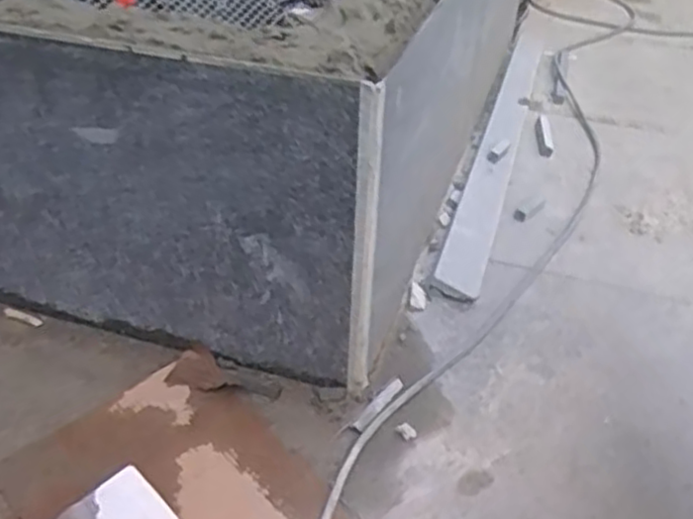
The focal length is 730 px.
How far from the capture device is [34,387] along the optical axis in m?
0.893

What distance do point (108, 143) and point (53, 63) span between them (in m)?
0.096

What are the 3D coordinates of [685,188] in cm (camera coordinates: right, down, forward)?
(62.2, -13.0, 132.9)

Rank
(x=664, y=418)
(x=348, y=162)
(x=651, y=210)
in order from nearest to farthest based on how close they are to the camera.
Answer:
(x=348, y=162)
(x=664, y=418)
(x=651, y=210)

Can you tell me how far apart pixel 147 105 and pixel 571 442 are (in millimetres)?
605

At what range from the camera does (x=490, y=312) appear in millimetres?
1029

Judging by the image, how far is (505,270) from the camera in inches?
43.43

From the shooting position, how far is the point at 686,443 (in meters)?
0.859

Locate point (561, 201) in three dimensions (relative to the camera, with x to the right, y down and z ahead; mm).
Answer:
(381, -103, 1283)

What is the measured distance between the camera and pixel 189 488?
762 mm

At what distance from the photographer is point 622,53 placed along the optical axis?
77.83 inches

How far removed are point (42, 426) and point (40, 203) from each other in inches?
10.32

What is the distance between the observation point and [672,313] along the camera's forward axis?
104.6cm

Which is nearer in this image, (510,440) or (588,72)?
(510,440)

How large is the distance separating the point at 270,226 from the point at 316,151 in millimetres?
113

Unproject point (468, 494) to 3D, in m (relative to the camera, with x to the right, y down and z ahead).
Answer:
(0.132, 0.254, 0.784)

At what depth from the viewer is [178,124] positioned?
74.3 cm

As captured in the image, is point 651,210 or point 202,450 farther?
point 651,210

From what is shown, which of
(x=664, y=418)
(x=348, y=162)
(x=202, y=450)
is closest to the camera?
(x=348, y=162)

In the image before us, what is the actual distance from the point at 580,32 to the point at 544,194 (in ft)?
3.304

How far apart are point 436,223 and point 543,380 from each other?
348mm

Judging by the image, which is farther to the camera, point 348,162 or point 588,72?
point 588,72

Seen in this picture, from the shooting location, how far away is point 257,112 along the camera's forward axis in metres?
0.706
